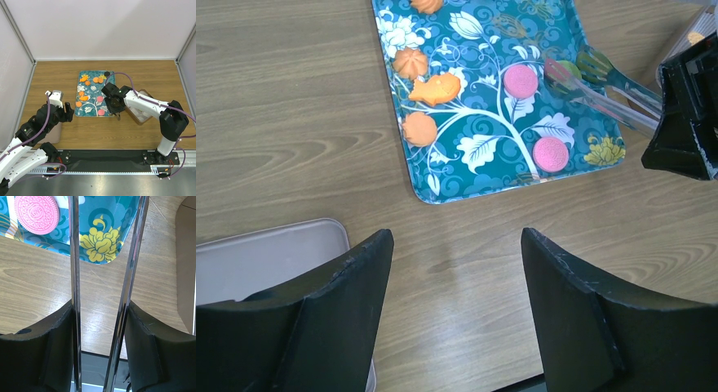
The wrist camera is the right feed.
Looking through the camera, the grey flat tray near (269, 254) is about 0.314 m away.
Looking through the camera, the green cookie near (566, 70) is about 0.379 m away.
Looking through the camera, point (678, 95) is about 0.234 m away.
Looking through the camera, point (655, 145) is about 0.286 m away.
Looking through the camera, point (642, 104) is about 0.325 m away.
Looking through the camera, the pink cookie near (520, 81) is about 0.397 m away.
